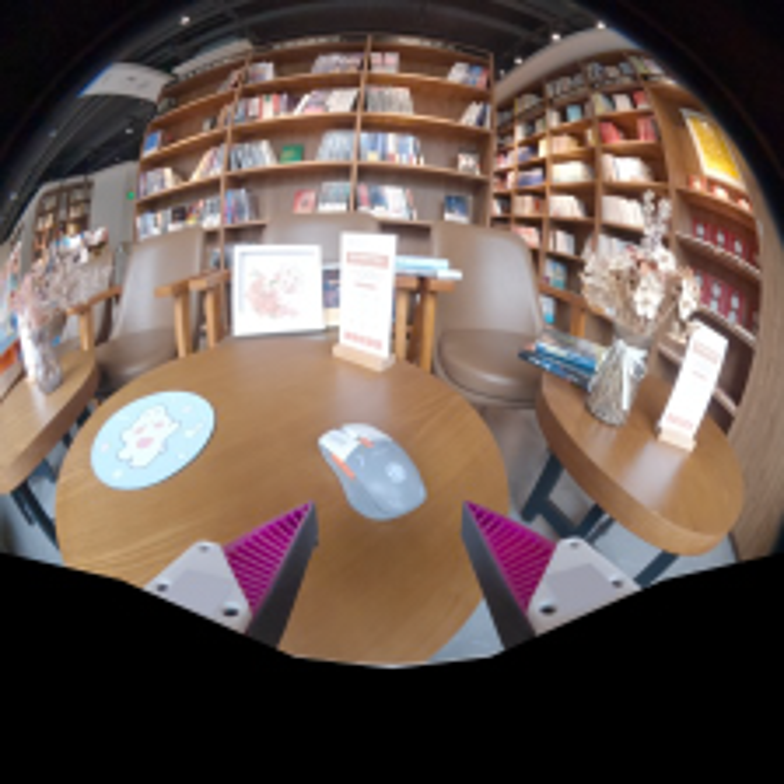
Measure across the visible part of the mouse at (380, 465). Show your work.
Actual size ≈ 6.0 cm
Endpoints: (344, 485), (403, 453)
Apparent size = √((403 − 344)² + (485 − 453)²) = 67 px
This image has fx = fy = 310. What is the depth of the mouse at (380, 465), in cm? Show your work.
Depth = focal length × actual size / apparent size = 310 × 6.0 / 67 = 27.8 cm
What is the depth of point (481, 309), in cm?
108.2
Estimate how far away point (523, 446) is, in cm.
129.4
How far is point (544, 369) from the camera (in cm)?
55.5
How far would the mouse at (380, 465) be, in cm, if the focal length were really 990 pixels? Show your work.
Depth = focal length × actual size / apparent size = 990 × 6.0 / 67 = 88.7 cm
